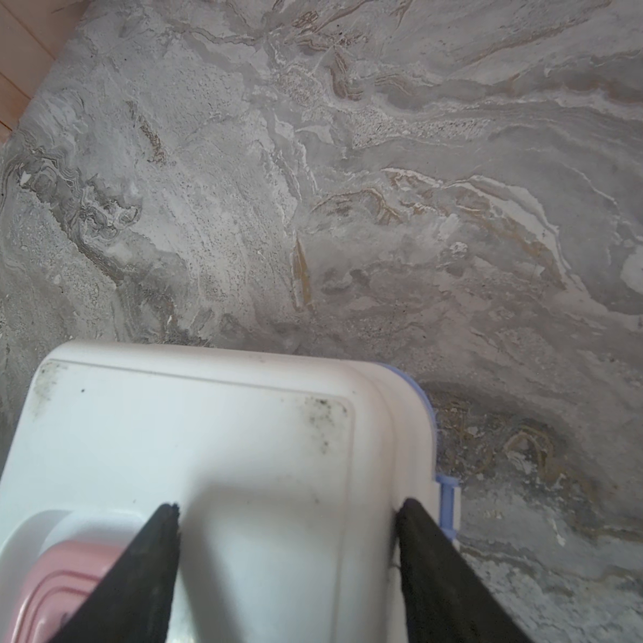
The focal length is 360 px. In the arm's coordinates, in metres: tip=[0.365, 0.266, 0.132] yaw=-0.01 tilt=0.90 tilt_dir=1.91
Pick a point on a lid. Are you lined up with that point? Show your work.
Lid: at (207, 437)
Going straight down, the gripper lands at: (275, 524)
Error right in the image ≈ -0.017 m
Error up in the image ≈ 0.021 m
Image right, in the arm's axes = (cos(yaw), sin(yaw)) = (cos(-0.01), sin(-0.01)) = (1.000, -0.010)
Image up, in the arm's axes = (-sin(yaw), cos(yaw)) = (0.010, 1.000)
Move = error right * image right + error up * image up = -0.017 * (1.000, -0.010) + 0.021 * (0.010, 1.000) = (-0.017, 0.021) m
Goal = tip + move = (0.365, 0.266) + (-0.017, 0.021) = (0.348, 0.287) m
Distance to move = sqrt((-0.017)^2 + 0.021^2) = 0.027 m
Lined up (within 0.02 m)? 0.027 >= 0.02, so no
